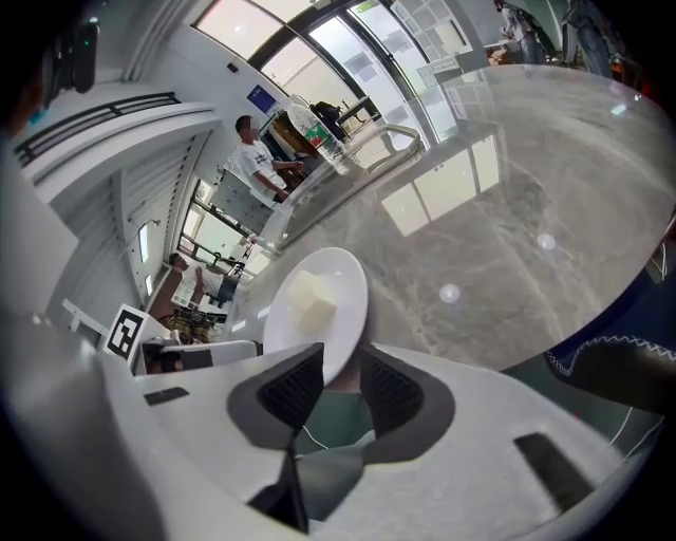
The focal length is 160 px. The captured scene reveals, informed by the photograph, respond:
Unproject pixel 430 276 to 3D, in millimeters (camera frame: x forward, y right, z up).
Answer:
(106, 65, -8)

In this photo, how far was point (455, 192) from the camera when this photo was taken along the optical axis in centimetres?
12.2

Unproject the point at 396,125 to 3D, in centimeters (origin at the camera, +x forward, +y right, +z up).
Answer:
(27.9, 12.9, 31.6)

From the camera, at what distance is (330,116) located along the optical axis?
1.97 metres

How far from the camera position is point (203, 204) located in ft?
10.63

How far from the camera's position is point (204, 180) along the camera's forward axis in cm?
260.5

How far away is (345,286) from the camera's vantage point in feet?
0.48

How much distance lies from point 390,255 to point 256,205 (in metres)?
3.44

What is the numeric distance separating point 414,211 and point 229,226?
4.89 meters

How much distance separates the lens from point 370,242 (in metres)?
0.17

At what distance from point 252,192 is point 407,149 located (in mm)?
3181

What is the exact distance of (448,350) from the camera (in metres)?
0.07

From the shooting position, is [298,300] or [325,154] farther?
[325,154]

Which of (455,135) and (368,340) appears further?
(455,135)

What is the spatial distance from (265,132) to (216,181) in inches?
53.82

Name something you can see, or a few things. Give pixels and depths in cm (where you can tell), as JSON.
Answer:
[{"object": "person", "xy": [256, 160]}, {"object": "plate", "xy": [343, 286], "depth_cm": 14.9}]

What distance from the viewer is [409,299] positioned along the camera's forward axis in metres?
0.11

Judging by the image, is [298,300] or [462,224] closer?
[462,224]
